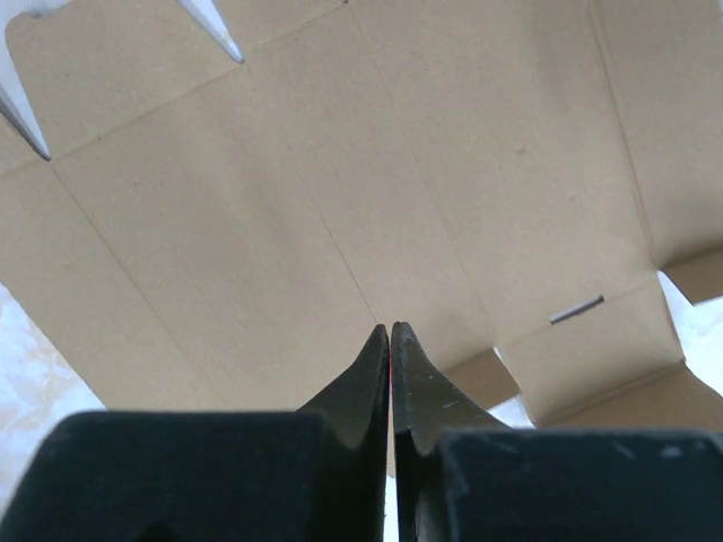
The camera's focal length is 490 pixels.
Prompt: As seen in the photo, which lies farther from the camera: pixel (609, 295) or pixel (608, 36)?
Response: pixel (609, 295)

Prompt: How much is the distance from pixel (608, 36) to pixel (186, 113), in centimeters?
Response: 18.6

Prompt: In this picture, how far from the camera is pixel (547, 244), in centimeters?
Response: 23.7

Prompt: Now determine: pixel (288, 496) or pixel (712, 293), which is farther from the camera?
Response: pixel (712, 293)

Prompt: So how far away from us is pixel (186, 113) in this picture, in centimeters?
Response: 20.9

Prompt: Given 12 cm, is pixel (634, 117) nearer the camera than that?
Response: No.

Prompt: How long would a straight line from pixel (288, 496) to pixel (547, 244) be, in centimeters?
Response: 22.9

